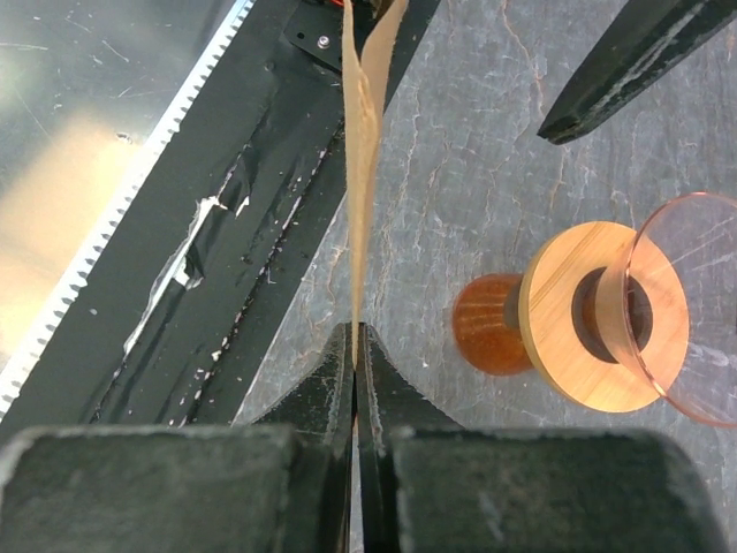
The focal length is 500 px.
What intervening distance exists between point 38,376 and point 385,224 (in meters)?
0.287

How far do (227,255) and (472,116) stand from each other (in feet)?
0.861

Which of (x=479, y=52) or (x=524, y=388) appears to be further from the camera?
(x=479, y=52)

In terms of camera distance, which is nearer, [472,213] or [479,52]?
[472,213]

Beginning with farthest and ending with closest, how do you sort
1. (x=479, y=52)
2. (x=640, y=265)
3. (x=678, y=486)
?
(x=479, y=52) > (x=640, y=265) > (x=678, y=486)

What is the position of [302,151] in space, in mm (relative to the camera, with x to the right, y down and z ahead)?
(-56, -106, 422)

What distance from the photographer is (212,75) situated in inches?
16.09

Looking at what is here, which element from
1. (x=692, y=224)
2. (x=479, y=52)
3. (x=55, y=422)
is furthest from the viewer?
(x=479, y=52)

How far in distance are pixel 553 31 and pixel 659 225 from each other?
33.1 cm

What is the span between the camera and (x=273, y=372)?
0.390 meters

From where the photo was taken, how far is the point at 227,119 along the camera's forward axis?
40.7 centimetres

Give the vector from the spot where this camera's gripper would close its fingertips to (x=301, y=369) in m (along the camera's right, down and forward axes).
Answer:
(-0.050, 0.056, 0.247)

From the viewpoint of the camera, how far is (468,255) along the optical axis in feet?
1.472

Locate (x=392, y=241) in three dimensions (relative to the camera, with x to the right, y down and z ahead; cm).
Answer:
(2.1, -3.0, 43.2)

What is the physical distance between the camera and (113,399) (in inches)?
13.99

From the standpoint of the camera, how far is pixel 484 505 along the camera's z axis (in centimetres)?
3.1

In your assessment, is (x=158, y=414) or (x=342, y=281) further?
(x=342, y=281)

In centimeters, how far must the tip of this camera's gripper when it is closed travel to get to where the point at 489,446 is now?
11.7

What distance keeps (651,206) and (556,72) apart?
0.169 meters

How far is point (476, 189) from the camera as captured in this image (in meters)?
0.461

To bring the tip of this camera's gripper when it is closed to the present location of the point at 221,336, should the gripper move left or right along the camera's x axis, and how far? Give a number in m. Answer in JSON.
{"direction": "left", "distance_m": 0.110}

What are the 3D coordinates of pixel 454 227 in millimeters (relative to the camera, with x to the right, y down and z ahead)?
(77, -44, 450)

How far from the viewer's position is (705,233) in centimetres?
27.9

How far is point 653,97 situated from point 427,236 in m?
0.313

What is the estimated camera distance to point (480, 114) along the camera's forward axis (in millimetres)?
475

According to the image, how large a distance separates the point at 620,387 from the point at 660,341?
1.67 inches

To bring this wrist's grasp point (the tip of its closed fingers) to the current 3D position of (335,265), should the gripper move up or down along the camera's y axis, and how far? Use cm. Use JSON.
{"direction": "up", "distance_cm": 2.7}
